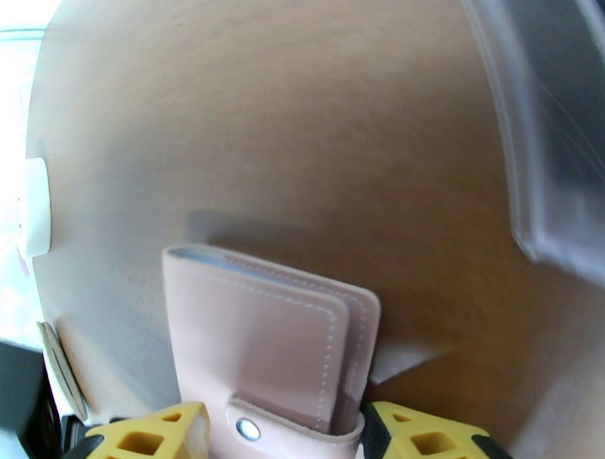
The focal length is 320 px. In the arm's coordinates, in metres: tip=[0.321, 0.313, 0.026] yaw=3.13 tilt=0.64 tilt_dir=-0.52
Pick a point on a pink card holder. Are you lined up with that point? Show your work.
Pink card holder: at (274, 340)
Going straight down, the gripper lands at: (304, 408)
Gap right in the image ≈ -0.006 m
Gap up in the image ≈ 0.025 m
Image right, in the arm's axes = (cos(yaw), sin(yaw)) = (cos(3.13), sin(3.13)) = (-1.000, 0.012)
Image up, in the arm's axes = (-sin(yaw), cos(yaw)) = (-0.012, -1.000)
Move = gap right × image right + gap up × image up = -0.006 × (-1.000, 0.012) + 0.025 × (-0.012, -1.000) = (0.006, -0.025) m
New position = tip + move = (0.321, 0.313) + (0.006, -0.025) = (0.327, 0.288) m
Length of the move = √(0.006² + (-0.025)²) = 0.026 m
Lined up (within 0.02 m)? 0.026 ≥ 0.02, so no
